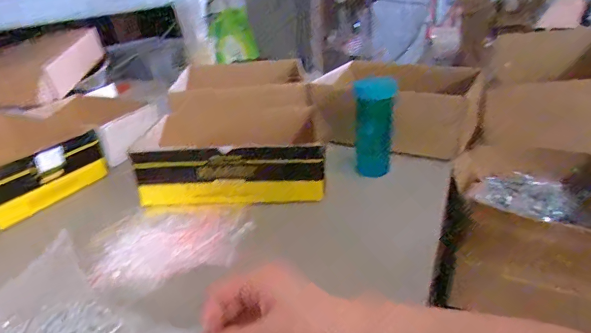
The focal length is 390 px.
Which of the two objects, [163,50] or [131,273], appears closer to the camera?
[131,273]

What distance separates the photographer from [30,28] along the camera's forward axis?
1088mm

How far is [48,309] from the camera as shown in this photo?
435 millimetres

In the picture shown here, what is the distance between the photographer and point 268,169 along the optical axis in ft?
2.030

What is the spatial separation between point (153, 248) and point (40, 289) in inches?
5.23

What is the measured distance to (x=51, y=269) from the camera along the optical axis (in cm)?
46.1

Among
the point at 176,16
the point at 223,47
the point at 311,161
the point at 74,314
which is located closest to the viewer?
the point at 74,314

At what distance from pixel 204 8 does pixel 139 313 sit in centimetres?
114.6

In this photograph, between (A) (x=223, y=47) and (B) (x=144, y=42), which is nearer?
(B) (x=144, y=42)

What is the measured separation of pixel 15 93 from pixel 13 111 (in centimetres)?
7.7

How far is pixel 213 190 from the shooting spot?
0.626 metres

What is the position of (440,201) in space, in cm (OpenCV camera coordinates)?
(28.2, 6.8, 76.5)

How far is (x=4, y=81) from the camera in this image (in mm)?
959

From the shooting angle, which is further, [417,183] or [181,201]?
[417,183]

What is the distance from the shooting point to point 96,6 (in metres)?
1.166

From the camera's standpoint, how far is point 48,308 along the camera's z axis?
0.435 meters

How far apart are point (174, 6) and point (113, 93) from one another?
0.397 metres

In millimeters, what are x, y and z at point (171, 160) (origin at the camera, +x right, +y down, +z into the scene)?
(-197, -9, 619)

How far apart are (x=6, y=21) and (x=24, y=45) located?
7.3 centimetres

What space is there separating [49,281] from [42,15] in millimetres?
945

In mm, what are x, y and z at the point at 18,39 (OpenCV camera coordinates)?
(-752, -346, 1065)

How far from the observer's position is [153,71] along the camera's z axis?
1396mm

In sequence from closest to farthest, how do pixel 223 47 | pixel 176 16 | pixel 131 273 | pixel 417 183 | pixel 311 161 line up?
pixel 131 273, pixel 311 161, pixel 417 183, pixel 176 16, pixel 223 47
